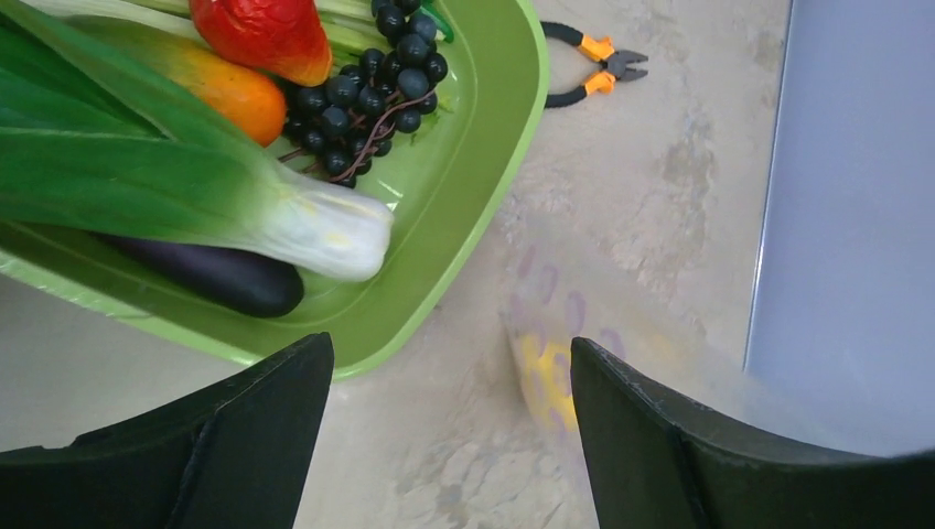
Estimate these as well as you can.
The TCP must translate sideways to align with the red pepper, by 0.095 meters left.
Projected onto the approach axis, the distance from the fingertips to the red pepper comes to 0.156 meters.
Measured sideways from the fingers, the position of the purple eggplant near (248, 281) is 0.120 meters left.
